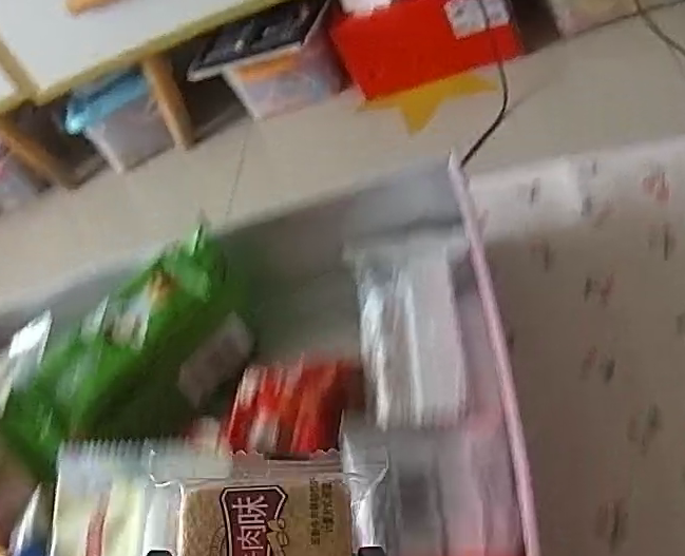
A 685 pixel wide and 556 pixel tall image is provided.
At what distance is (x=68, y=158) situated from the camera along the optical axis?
3.998 ft

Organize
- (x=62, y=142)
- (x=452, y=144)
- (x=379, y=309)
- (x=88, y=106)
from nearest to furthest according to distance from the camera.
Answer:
(x=379, y=309)
(x=452, y=144)
(x=88, y=106)
(x=62, y=142)

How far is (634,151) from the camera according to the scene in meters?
0.324

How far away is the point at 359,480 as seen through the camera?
20.2cm

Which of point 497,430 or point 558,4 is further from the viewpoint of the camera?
point 558,4

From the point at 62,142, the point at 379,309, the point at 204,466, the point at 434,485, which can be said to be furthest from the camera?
the point at 62,142

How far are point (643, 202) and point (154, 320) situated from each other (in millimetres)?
195

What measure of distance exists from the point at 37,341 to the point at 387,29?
748mm

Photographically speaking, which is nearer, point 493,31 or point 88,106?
point 493,31

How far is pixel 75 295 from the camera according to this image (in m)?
0.331

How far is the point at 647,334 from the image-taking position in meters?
0.257

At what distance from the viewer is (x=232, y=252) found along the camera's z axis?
0.319m

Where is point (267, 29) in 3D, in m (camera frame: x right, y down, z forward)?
(-0.093, -0.328, 0.997)

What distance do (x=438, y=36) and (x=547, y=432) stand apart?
0.801 meters

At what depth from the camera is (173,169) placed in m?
1.130

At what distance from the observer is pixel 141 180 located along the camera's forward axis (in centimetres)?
115.1

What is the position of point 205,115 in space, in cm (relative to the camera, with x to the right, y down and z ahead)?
(-20.3, -24.8, 116.3)

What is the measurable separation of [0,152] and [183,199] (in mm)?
361

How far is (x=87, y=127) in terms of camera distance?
1.126 meters

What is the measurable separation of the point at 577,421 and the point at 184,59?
0.944m

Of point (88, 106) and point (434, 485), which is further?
point (88, 106)

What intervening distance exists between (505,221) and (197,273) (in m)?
0.127

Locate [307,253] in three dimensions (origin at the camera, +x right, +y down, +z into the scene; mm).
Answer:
(-14, -10, 320)
